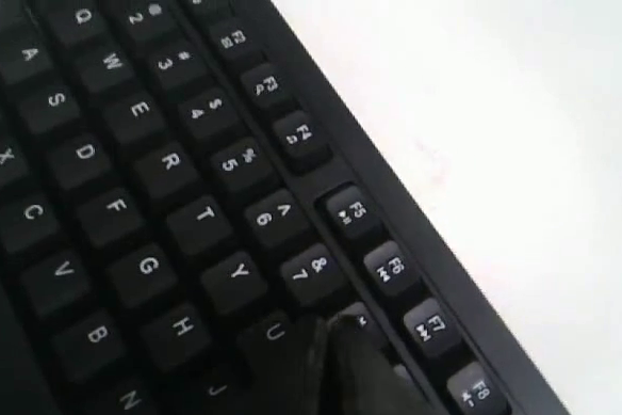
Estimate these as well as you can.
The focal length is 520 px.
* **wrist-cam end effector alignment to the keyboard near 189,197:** 3.8cm to the left and 3.2cm up
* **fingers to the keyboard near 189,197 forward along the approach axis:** 4.1cm
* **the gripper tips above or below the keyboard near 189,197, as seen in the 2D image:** below
